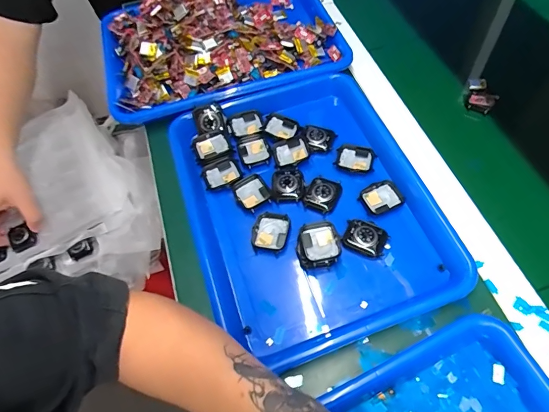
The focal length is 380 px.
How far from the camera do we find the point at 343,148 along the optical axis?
45.8 centimetres

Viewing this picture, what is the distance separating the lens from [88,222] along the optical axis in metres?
0.638

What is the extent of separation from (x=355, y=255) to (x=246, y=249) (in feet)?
0.379

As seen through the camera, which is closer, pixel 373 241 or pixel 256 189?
pixel 373 241

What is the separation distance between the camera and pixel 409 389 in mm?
318

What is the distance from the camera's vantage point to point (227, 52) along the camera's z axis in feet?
1.684

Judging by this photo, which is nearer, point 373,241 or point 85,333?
point 85,333

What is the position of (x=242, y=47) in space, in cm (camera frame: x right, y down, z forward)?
(-4.0, -20.8, 50.8)

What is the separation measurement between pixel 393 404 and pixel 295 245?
172 millimetres

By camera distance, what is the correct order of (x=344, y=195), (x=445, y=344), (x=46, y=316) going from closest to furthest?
1. (x=46, y=316)
2. (x=445, y=344)
3. (x=344, y=195)

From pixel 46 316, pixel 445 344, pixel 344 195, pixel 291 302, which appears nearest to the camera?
pixel 46 316

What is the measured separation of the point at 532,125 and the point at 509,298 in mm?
1546

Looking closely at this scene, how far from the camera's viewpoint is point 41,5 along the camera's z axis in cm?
81.0

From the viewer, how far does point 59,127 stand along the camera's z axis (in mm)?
764

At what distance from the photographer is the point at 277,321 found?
364 mm

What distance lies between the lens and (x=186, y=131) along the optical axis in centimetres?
48.4

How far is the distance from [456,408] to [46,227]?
628 mm

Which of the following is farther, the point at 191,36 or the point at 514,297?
the point at 191,36

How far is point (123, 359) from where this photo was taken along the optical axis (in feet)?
1.018

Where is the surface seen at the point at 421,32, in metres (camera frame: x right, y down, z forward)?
(0.345, -0.404, 0.860)

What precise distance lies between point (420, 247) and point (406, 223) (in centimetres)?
3.0

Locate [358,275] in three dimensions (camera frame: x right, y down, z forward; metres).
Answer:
(0.087, 0.072, 0.379)

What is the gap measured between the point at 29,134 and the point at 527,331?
2.805ft
